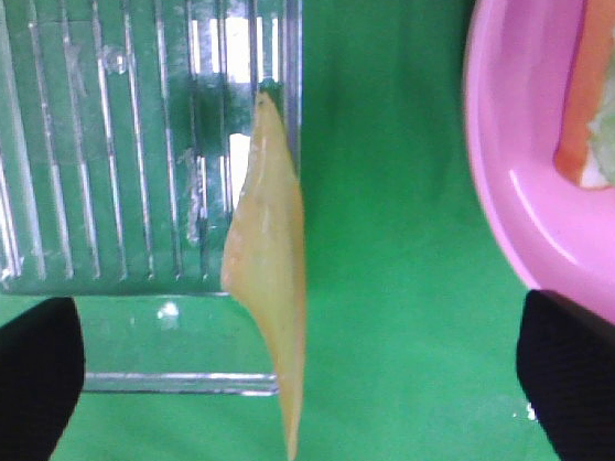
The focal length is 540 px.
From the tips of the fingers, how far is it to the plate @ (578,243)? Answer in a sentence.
The plate @ (578,243) is located 13.2 cm from the end effector's fingertips.

